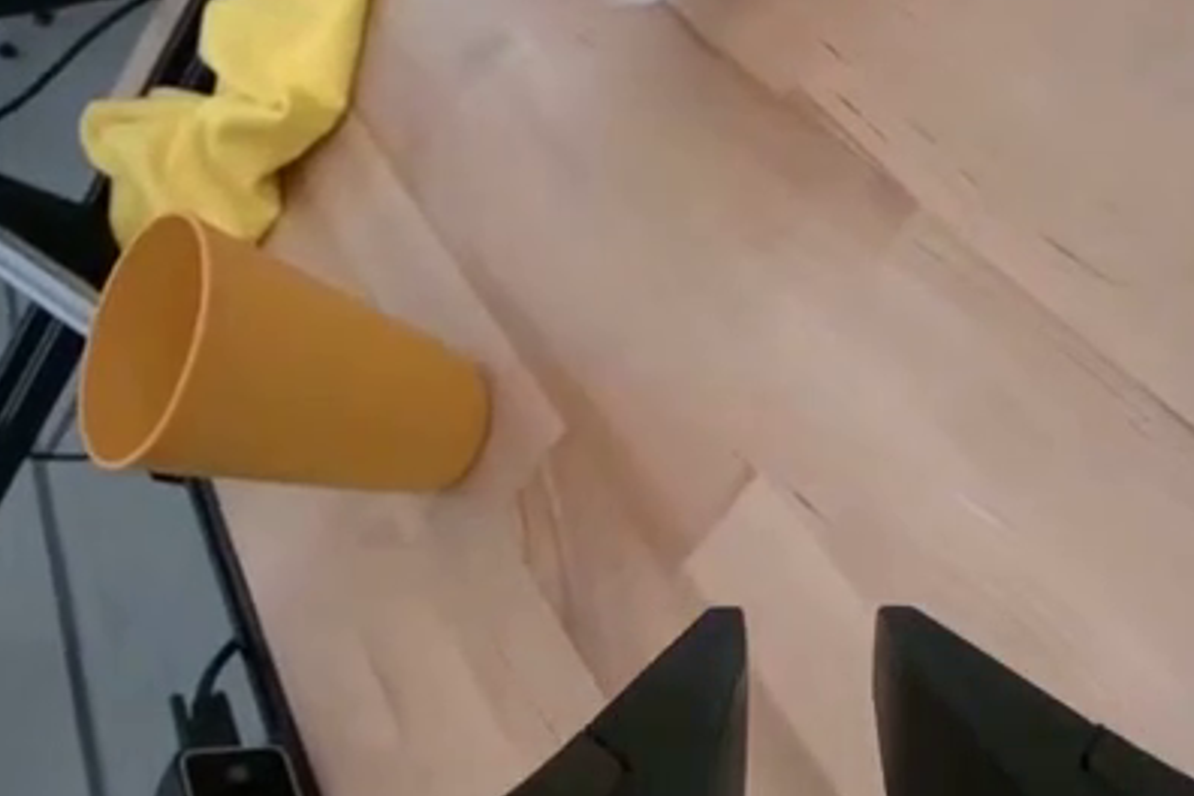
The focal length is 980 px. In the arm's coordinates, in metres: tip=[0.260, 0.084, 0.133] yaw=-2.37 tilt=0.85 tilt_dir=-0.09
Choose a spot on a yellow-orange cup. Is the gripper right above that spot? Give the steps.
Yellow-orange cup: at (269, 375)
Spot straight below the gripper: (1168, 687)
Error right in the image ≈ -0.233 m
Error up in the image ≈ 0.099 m
Image right, in the arm's axes = (cos(yaw), sin(yaw)) = (cos(-2.37), sin(-2.37)) = (-0.717, -0.697)
Image up, in the arm's axes = (-sin(yaw), cos(yaw)) = (0.697, -0.717)
Move = error right × image right + error up × image up = -0.233 × (-0.717, -0.697) + 0.099 × (0.697, -0.717) = (0.236, 0.091) m
Goal = tip + move = (0.260, 0.084) + (0.236, 0.091) = (0.496, 0.175) m
Distance to move = √(0.236² + 0.091²) = 0.253 m
Lined up (within 0.02 m)? 0.253 ≥ 0.02, so no
